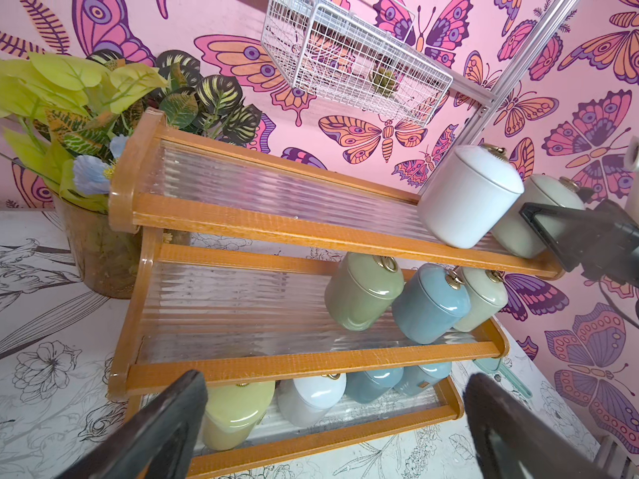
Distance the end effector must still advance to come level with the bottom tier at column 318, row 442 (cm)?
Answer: 13.9 cm
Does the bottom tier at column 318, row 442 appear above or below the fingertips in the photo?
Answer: Below
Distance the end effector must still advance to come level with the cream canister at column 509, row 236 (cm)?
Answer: 23.6 cm
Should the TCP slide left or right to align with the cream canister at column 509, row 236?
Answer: Right
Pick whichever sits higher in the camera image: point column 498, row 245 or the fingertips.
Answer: Point column 498, row 245
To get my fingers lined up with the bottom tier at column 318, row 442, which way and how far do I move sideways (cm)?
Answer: 2.5 cm to the left
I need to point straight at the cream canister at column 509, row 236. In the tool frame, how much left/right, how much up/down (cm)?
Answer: 21.6 cm to the right; 6.5 cm down
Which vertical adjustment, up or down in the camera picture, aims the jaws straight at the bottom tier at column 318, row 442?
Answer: Down
